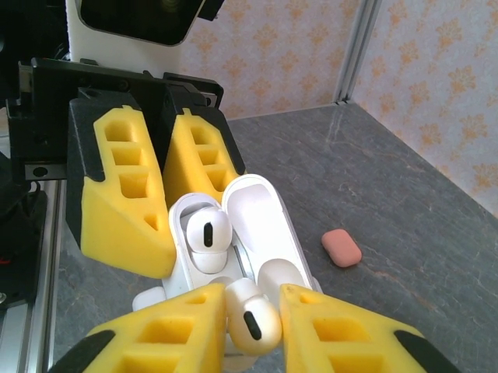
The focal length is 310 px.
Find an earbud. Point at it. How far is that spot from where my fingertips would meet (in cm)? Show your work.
Where the fingertips would meet: at (253, 298), depth: about 9.3 cm
Earbud: at (250, 318), depth: about 8.4 cm
Forward = object depth - fingertip depth = 8.4 - 9.3 = -0.9 cm
Right of the fingertips: about -0.1 cm
Down from the fingertips: about 0.2 cm
Straight-line distance = sqrt(forward^2 + right^2 + down^2) = sqrt((-0.9)^2 + (-0.1)^2 + 0.2^2) = 0.9 cm
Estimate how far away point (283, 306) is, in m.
0.086
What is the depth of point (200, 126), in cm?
13.8
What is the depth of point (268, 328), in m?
0.083
